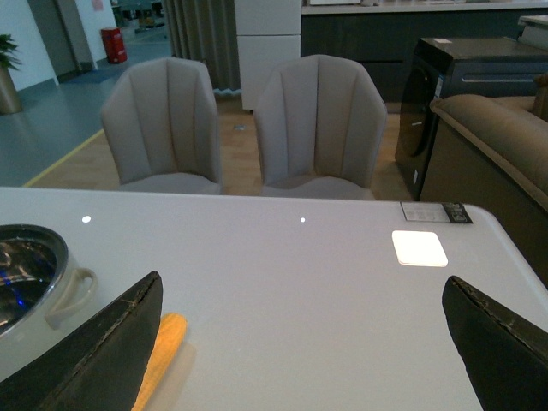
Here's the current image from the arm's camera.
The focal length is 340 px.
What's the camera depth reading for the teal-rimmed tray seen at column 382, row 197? This image doesn't seem to have a teal-rimmed tray in it.
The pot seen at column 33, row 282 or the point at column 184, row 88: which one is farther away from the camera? the point at column 184, row 88
